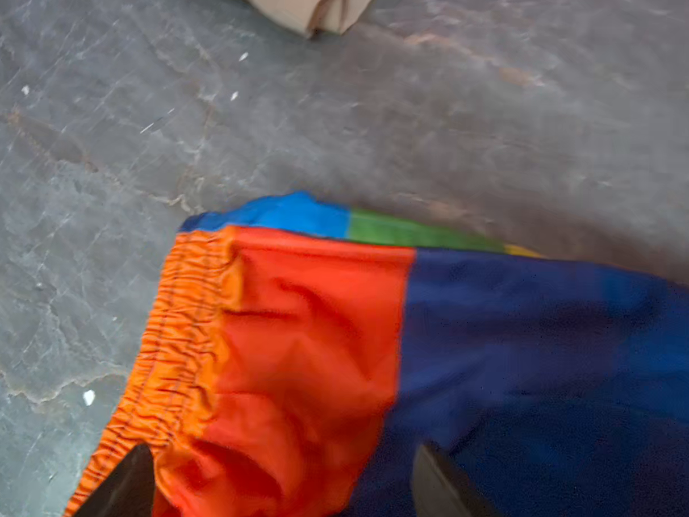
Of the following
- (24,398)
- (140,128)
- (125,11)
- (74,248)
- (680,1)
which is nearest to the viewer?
(24,398)

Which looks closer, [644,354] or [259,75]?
[644,354]

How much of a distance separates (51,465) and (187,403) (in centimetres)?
9.1

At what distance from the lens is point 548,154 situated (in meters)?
0.25

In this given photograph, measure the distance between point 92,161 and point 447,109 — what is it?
22.0cm

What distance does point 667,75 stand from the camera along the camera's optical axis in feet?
0.91

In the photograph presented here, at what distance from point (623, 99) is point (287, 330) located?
0.26m

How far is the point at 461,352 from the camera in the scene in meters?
0.14

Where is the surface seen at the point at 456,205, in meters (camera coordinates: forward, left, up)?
(0.233, -0.061, 0.029)

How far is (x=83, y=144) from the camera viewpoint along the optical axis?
0.691 feet

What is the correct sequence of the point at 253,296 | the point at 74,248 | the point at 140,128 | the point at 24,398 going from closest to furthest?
the point at 253,296
the point at 24,398
the point at 74,248
the point at 140,128

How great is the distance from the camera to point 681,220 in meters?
0.25

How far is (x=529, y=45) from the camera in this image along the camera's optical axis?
0.887 ft

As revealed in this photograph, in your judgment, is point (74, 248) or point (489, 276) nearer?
point (489, 276)

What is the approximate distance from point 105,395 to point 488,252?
188 mm

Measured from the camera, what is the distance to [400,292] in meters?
0.15

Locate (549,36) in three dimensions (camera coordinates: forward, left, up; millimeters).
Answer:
(274, -130, 136)

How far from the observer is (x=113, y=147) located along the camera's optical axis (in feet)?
0.70

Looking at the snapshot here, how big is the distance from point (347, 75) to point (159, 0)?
0.14 metres

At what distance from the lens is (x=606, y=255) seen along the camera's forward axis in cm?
23.7

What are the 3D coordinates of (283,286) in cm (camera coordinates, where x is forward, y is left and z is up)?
(14.7, 2.5, -1.0)

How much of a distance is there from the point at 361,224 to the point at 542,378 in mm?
76
